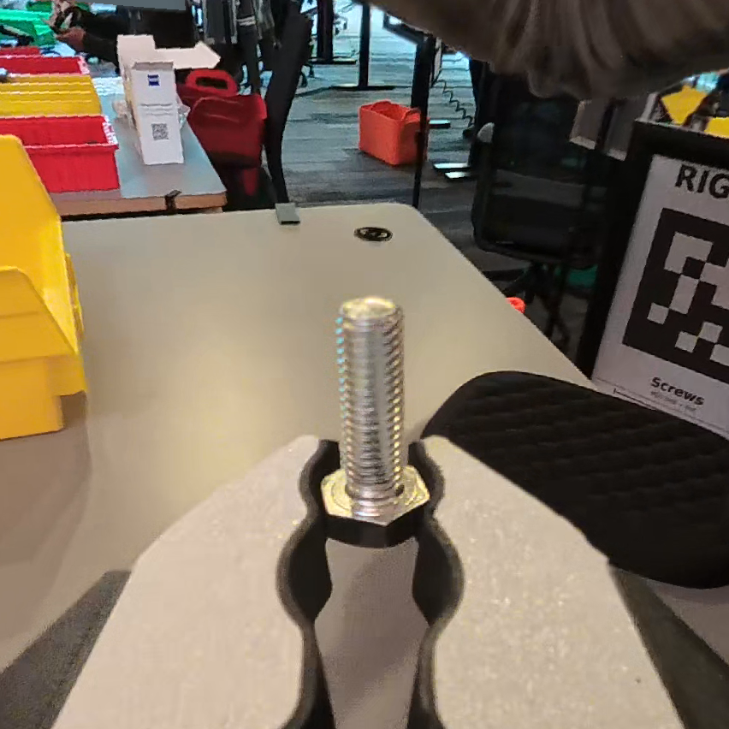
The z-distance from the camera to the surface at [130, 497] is 35.1 cm.
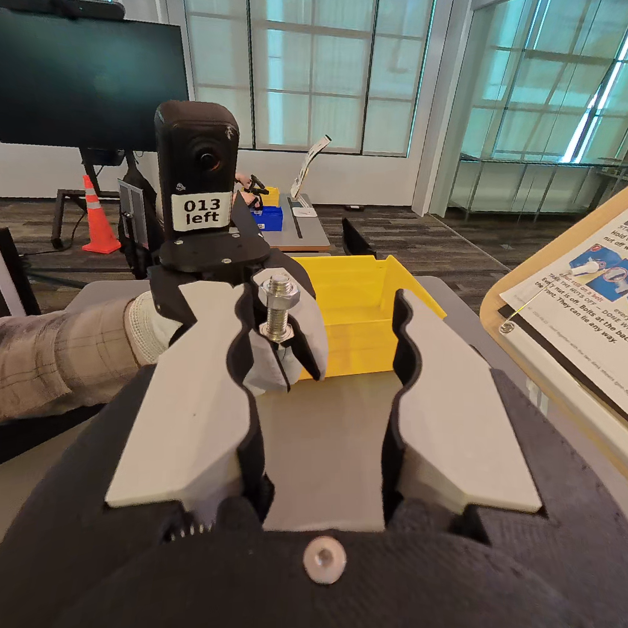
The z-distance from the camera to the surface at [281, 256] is 24.4 cm.
